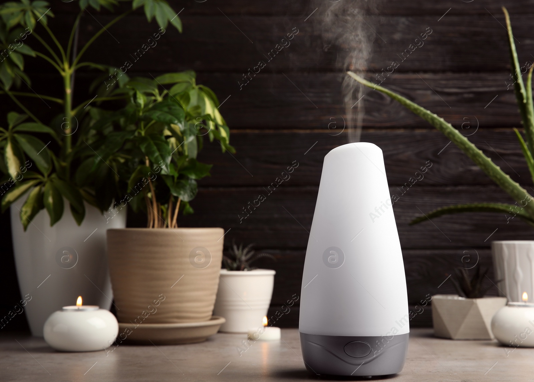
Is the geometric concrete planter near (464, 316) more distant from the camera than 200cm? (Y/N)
N.
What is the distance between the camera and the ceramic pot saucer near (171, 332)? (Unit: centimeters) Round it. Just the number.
105
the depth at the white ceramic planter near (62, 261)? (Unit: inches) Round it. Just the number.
44
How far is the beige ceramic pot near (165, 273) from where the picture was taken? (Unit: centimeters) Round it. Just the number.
105
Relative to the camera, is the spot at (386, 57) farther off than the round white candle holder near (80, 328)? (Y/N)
Y.
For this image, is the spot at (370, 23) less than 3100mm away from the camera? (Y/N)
Y.
